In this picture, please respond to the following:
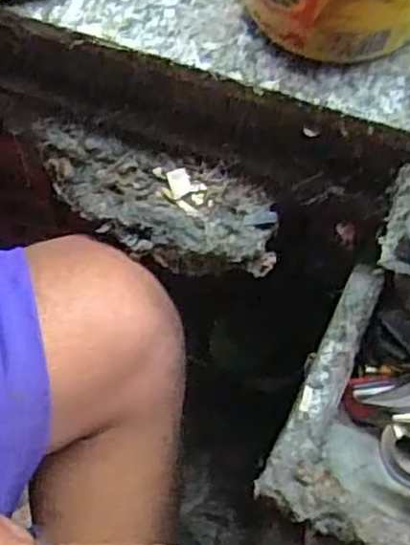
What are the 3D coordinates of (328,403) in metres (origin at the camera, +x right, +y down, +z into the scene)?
(0.065, 0.070, 0.400)

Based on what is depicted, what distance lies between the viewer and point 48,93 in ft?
1.36

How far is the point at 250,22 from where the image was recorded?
1.170ft

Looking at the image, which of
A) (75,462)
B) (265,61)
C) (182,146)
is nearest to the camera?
(265,61)

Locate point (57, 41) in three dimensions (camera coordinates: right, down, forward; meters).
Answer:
(-0.079, -0.125, 0.369)

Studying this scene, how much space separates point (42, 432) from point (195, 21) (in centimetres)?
25.4

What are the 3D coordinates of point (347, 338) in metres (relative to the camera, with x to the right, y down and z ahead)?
(0.079, 0.037, 0.417)

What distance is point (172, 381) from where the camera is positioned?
1.554 ft

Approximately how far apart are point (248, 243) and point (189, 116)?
0.263ft

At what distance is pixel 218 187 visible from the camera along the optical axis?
0.41 meters

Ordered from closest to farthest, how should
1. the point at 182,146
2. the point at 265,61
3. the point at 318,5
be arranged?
the point at 318,5 < the point at 265,61 < the point at 182,146

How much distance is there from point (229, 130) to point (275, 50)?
0.06m

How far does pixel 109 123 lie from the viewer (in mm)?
413

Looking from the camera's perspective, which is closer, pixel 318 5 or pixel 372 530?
pixel 318 5

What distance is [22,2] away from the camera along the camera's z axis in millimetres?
351

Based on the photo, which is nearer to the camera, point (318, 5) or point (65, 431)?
point (318, 5)

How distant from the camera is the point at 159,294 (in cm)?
44.5

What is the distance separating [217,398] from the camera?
88.7 centimetres

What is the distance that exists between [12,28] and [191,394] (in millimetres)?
599

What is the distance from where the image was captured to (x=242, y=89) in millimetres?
351

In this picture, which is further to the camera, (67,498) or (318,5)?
(67,498)

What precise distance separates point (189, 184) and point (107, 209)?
0.05m

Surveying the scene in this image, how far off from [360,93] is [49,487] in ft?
1.04
